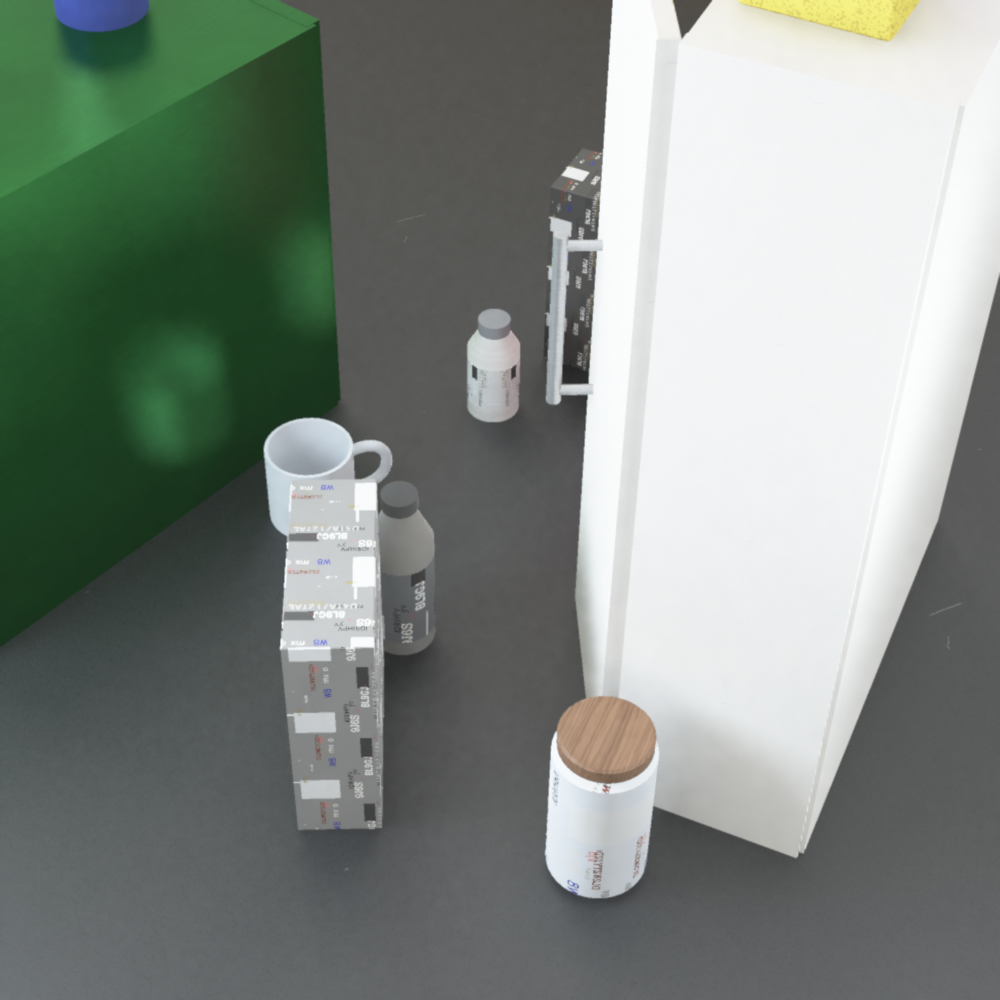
> The bottle at (405, 571) nearer to the lens than the box at (334, 653)? (Y/N)
N
> Would pixel (512, 29) be farther from the viewpoint than pixel (649, 981)? (Y/N)
Y
> Pixel (213, 442) farther than the jar at (601, 796) by? Measure in metres. Just the number.
0.36
> Determine whether pixel (701, 919) is positioned farther from the camera than pixel (175, 488). (Y/N)
N
> Quick check: how far is pixel (175, 488) from the bottle at (405, 571)? Measure in metres. Just the number.
0.27
> Guess how far pixel (166, 502) is from the lens. Measure in metres. Just the number.
1.66
> Work out how far pixel (51, 562) is from the camera's viewpoint. Measure in metres. Just the number.
1.57
